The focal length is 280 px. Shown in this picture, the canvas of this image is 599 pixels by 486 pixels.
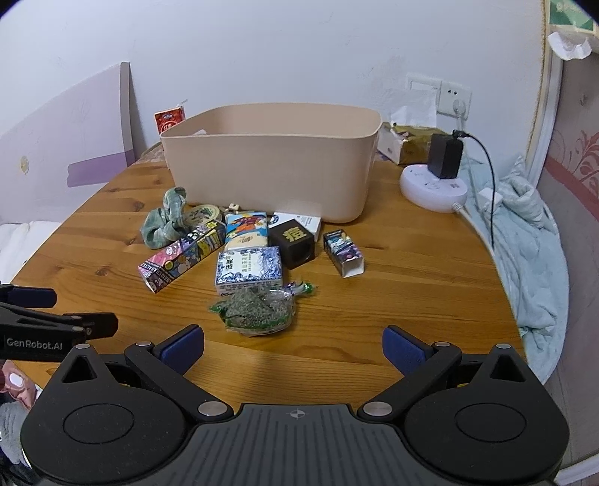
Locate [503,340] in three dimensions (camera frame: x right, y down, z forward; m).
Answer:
(0.199, 0.075, 0.211)

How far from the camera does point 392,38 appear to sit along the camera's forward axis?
473mm

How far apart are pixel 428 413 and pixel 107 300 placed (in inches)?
12.95

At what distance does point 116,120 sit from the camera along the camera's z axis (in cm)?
62.7

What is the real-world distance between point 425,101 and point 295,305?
0.527 m

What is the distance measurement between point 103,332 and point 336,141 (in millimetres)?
271

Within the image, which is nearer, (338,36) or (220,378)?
(220,378)

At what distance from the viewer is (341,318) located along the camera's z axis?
24.6cm

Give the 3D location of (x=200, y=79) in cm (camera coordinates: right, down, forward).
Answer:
(-27.0, -50.4, 61.0)

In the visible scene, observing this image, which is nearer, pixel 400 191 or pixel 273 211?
pixel 273 211

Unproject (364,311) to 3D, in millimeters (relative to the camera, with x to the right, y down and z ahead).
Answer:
(60, 44, 251)

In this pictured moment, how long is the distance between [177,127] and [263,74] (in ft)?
1.195

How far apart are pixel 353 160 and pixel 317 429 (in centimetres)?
27.8

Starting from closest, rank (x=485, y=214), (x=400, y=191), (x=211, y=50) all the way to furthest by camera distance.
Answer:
(x=400, y=191), (x=485, y=214), (x=211, y=50)

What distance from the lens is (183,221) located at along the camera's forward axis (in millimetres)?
313

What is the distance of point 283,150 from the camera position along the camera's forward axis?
28.5 centimetres

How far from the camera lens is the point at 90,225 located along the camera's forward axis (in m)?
0.393

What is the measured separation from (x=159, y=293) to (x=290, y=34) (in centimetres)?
64.5

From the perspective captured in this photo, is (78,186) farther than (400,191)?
Yes

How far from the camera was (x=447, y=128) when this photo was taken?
592 mm

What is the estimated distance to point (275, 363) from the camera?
0.215 metres

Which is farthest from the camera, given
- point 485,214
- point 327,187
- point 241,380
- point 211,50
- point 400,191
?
point 211,50

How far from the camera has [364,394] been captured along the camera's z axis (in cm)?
19.2
